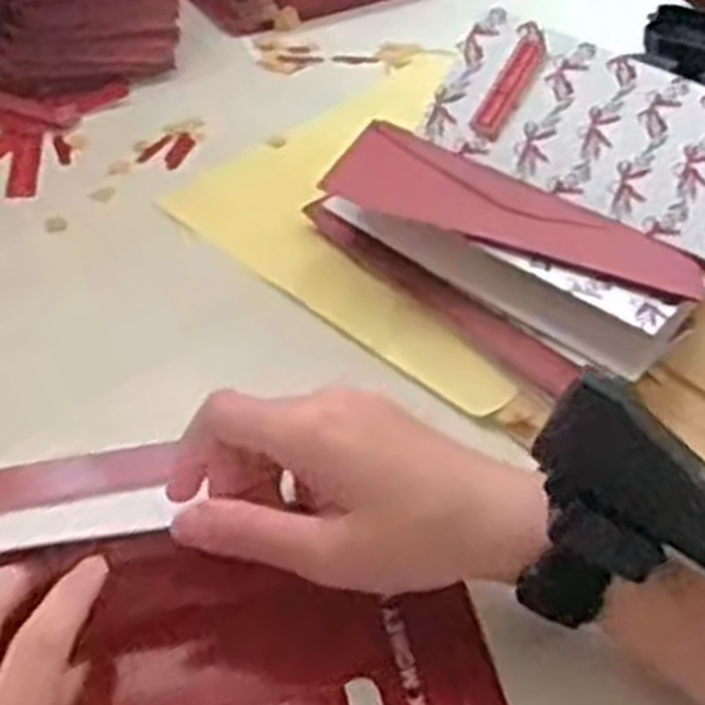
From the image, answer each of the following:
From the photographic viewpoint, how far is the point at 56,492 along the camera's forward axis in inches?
18.09

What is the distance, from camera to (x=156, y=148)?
0.62 meters

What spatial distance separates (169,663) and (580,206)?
0.28m

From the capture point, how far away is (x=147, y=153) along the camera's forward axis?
62.2 cm

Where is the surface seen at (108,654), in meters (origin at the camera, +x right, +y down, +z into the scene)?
(-0.088, 0.109, 0.451)

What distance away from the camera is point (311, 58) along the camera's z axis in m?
0.70

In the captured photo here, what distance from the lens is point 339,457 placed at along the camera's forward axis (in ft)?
1.30

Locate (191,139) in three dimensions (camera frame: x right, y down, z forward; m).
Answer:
(-0.088, -0.119, 0.631)

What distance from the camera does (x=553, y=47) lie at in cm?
58.1

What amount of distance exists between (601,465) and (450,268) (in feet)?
0.59

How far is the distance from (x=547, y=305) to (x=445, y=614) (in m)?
0.14

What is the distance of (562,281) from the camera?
1.611ft

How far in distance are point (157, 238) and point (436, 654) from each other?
0.26 meters

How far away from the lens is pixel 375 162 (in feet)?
1.78

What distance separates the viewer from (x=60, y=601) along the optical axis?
37.9 centimetres

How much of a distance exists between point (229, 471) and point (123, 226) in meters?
0.19

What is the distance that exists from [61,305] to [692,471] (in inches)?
12.24

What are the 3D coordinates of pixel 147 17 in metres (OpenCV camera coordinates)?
(-0.121, -0.198, 0.662)
